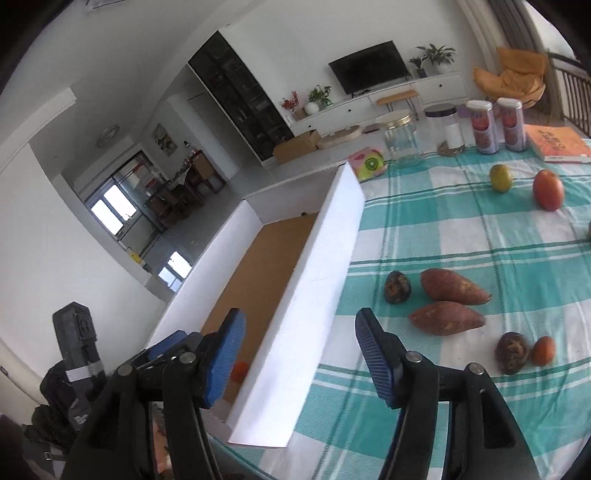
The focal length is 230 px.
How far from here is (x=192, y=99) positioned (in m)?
3.34

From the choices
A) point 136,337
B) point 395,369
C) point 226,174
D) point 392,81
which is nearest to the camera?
point 395,369

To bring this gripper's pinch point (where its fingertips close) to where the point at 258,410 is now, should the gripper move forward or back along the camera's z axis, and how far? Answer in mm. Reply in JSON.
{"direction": "forward", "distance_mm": 54}

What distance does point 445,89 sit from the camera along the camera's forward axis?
160.7cm

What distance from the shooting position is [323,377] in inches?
9.93

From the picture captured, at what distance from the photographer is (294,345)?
0.781ft

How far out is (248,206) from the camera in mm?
590

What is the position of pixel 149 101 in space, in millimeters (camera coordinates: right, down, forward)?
(-2727, -2778, 2746)

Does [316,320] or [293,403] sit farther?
[316,320]

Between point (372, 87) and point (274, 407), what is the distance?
2999 mm

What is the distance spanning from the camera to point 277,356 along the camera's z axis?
0.21 meters

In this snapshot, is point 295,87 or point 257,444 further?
point 295,87

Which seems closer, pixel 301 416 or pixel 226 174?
pixel 301 416

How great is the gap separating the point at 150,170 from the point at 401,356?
5.80 m

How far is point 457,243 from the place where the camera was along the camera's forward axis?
271mm

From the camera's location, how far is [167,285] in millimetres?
2400

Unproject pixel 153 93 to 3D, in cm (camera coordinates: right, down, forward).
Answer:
(-255.6, -280.6, 261.0)

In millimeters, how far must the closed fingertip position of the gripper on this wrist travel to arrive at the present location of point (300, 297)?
124

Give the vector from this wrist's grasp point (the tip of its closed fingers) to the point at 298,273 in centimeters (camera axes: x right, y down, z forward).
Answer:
(-0.2, -1.4, 12.9)

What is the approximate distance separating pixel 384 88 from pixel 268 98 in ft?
5.04

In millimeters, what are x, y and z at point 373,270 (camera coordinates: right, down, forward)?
(111, 25, 329)

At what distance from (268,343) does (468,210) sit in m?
0.36

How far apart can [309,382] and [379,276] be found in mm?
177

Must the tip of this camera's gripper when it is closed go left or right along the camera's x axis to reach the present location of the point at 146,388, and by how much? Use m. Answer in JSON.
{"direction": "left", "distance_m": 0.059}

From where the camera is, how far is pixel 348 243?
1.209ft

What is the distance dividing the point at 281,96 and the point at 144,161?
3.72m

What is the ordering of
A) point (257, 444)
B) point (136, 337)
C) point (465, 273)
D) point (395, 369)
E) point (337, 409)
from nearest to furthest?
1. point (395, 369)
2. point (257, 444)
3. point (337, 409)
4. point (465, 273)
5. point (136, 337)
